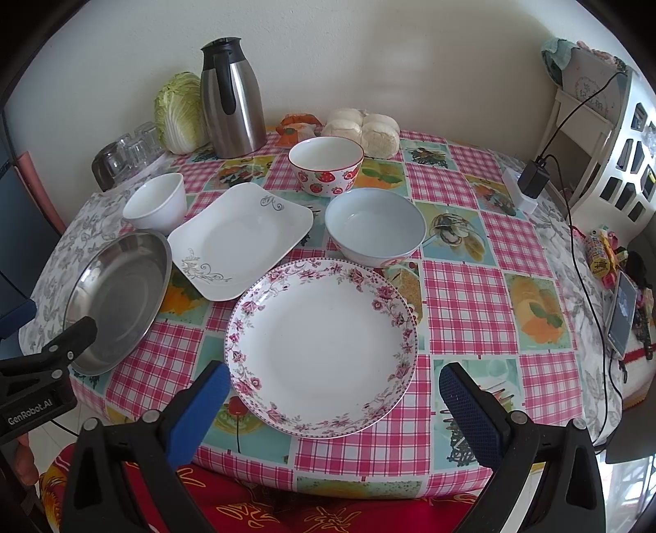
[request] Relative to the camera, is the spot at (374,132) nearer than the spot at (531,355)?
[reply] No.
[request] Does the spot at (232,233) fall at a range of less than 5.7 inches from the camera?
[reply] No.
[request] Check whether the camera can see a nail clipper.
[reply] No.
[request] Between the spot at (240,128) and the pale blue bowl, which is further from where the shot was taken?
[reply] The spot at (240,128).
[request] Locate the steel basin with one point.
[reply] (117,299)
